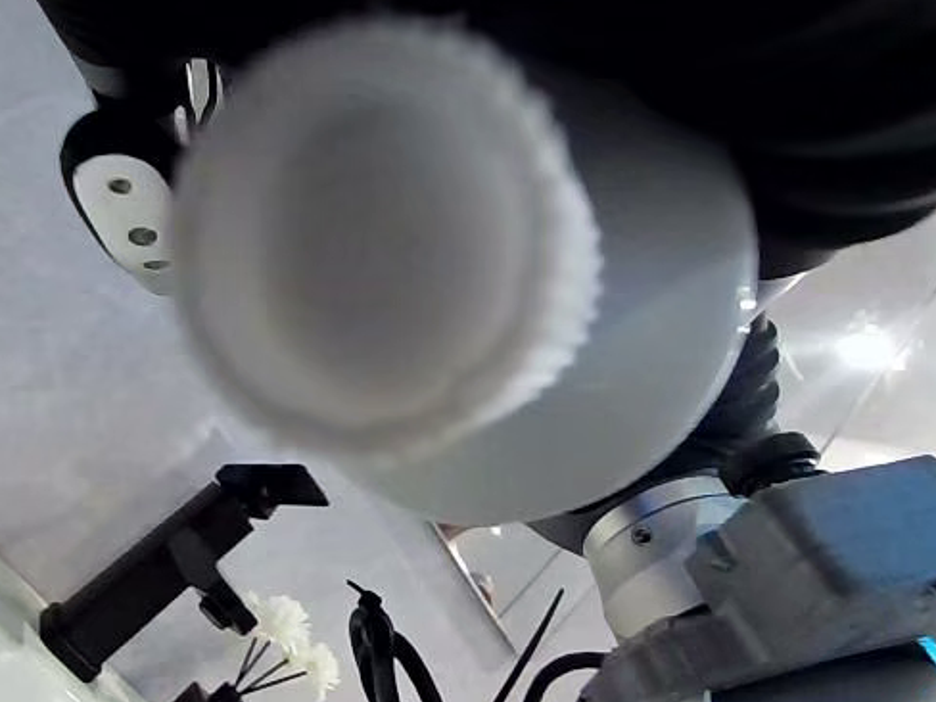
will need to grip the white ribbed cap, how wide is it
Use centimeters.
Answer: 4.5
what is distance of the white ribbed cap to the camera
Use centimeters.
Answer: 6.0
